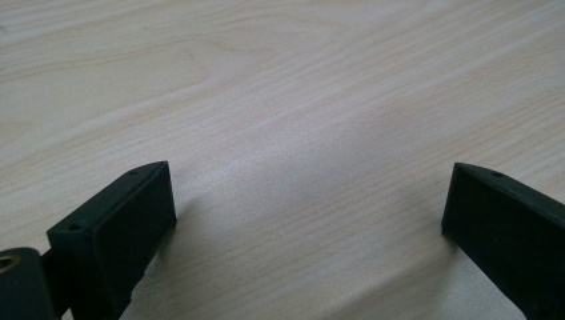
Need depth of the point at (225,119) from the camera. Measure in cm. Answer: 12.0 centimeters
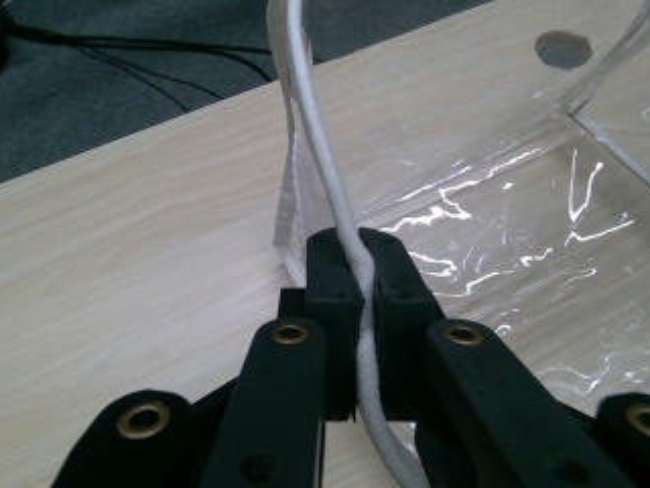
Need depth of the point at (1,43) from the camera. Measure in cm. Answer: 130.0 centimeters
